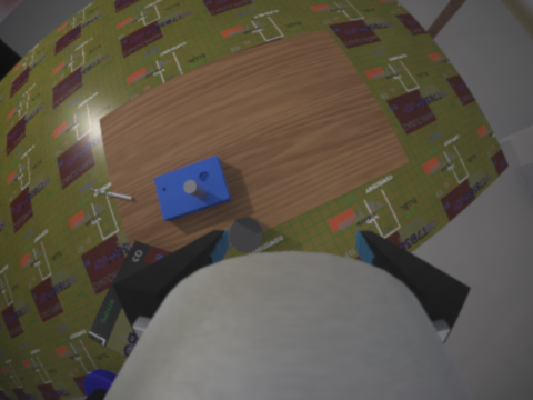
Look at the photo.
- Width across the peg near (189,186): 1.2 cm
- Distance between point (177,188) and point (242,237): 9.0 cm
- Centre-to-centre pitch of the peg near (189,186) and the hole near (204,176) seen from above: 2.0 cm
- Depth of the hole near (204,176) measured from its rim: 0.5 cm
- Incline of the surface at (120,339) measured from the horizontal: 39°
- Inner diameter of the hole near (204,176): 1.1 cm
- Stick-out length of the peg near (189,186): 4.7 cm
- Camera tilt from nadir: 8°
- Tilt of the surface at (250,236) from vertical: 90°
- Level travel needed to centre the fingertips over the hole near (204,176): 10.3 cm
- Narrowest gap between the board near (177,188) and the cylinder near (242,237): 2.5 cm
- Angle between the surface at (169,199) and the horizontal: 0°
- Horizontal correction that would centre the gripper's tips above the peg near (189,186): 9.2 cm
